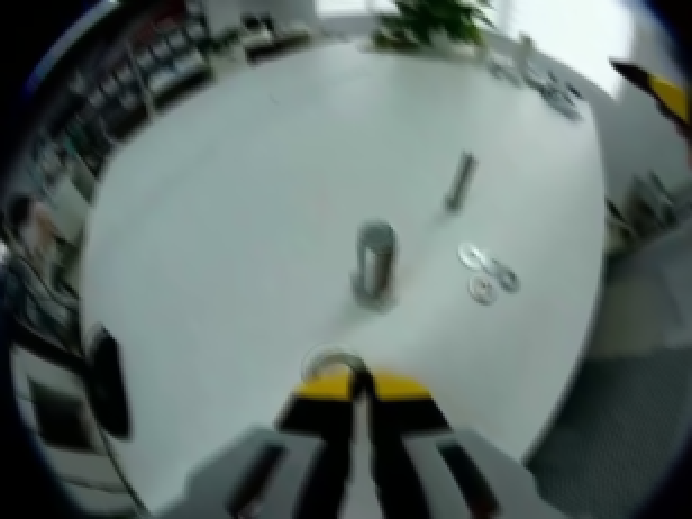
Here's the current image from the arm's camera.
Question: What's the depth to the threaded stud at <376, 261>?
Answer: about 5 inches

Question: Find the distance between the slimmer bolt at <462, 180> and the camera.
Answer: about 7 inches

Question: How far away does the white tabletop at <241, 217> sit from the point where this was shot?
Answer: about 9 inches

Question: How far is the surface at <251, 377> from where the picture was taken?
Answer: about 6 inches

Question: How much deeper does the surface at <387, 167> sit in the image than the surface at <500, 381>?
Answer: about 5 inches

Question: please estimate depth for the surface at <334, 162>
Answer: about 10 inches

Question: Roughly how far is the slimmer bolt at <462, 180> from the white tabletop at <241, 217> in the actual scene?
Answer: about 8 inches

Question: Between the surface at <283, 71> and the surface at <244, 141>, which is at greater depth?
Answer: the surface at <283, 71>

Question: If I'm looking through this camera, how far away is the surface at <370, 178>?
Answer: about 9 inches

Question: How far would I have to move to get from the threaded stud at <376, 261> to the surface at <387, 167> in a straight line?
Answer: about 6 inches

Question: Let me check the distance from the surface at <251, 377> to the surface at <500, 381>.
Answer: about 7 inches

